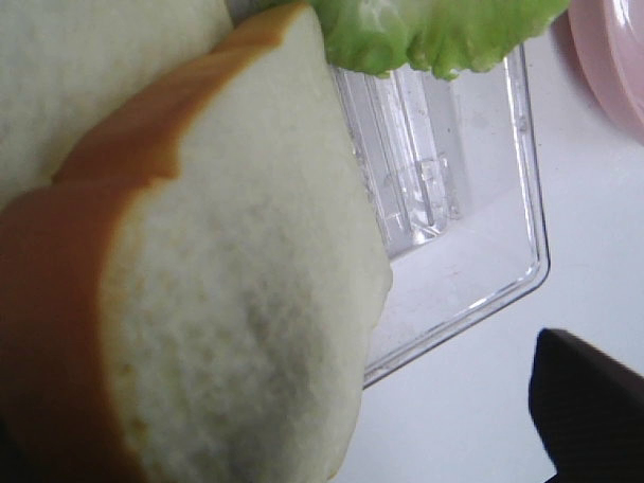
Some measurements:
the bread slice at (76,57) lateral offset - Left by 4.7 cm
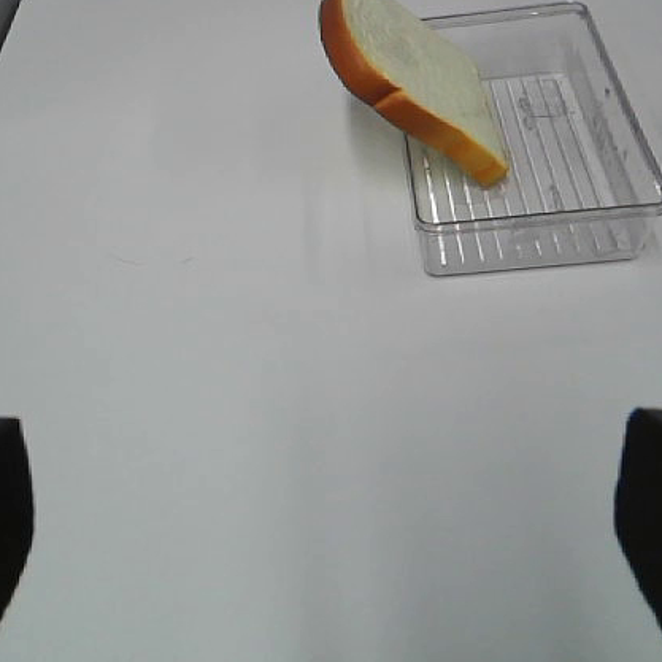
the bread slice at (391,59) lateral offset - Right by 4.4 cm
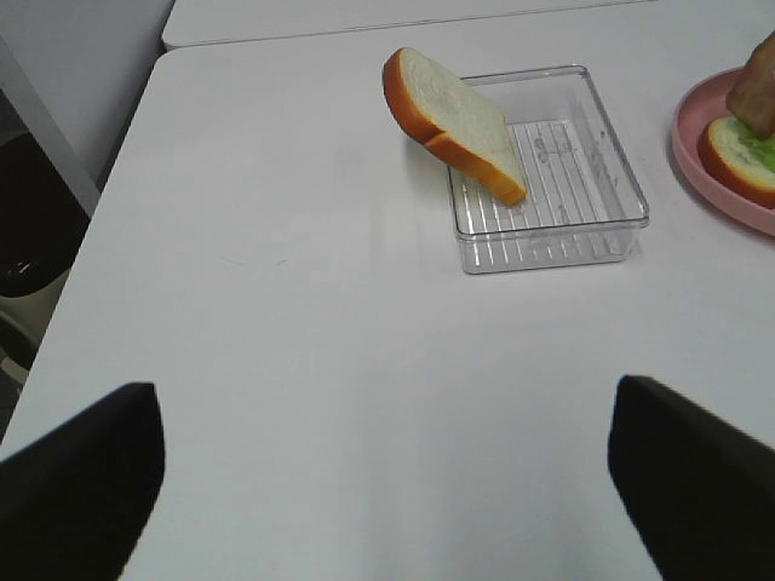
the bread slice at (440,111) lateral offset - Right by 4.6 cm
